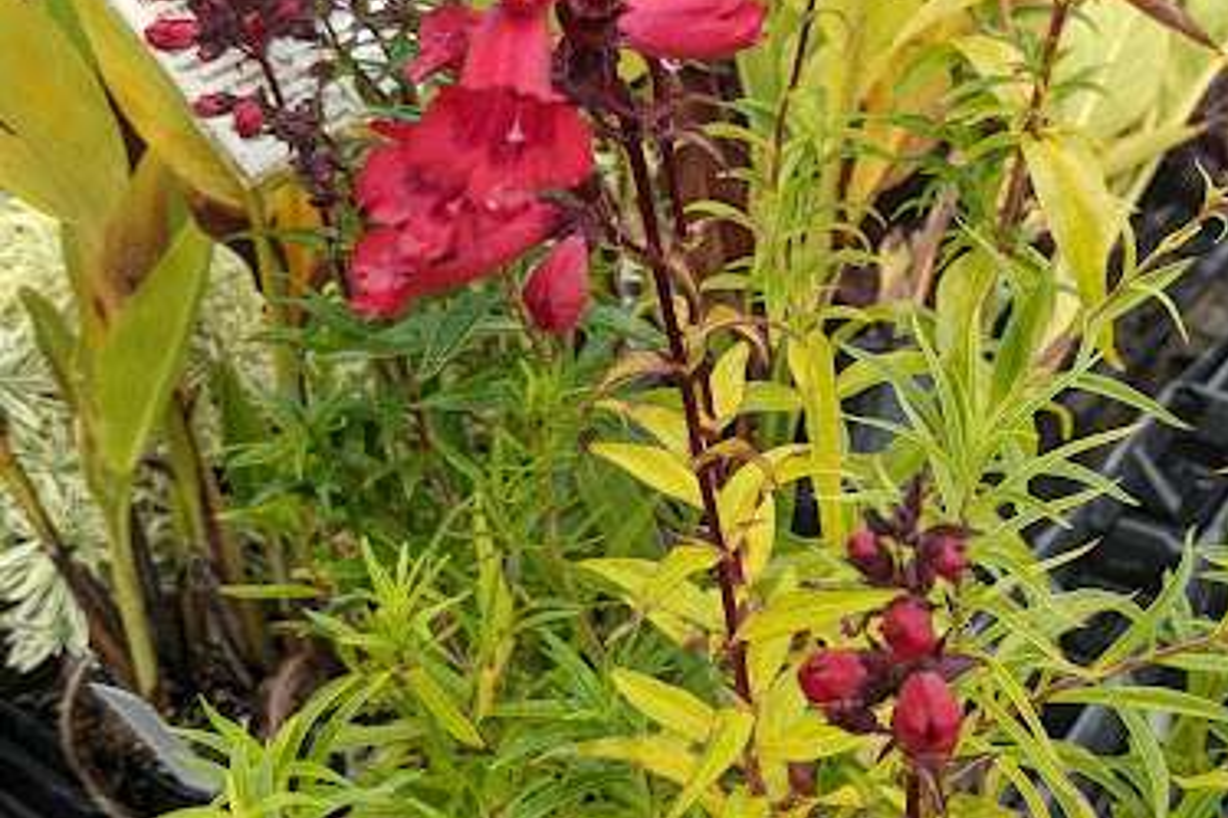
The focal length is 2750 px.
1. Out of the green lance-shaped leaf near x=146, y=353 and the point at x=454, y=123, which one is the farther away? Tell me briefly.
That's the green lance-shaped leaf near x=146, y=353.
2. So how far away from us is the plastic plant tag near x=234, y=64 in this picture? In mm, please. Tell me briefly.
1014 millimetres.
3. Estimate depth: the point at x=500, y=119. In mm, please. Tell me briefly.
I'd say 737 millimetres.
4. From where this photo was taken, how far away is the point at x=720, y=21? In mm, please. Tell me briefly.
Somewhere near 757 millimetres.
